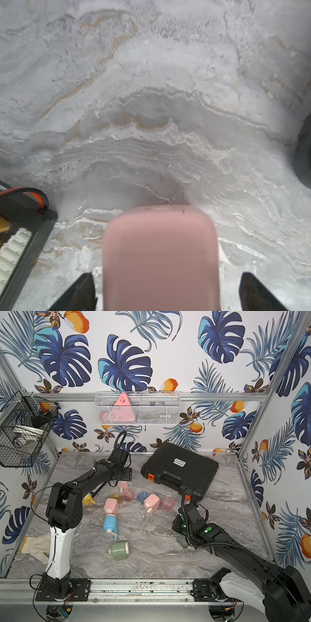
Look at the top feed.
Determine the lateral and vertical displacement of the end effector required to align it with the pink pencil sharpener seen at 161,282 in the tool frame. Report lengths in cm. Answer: 0.3cm left and 1.0cm up, then it's aligned.
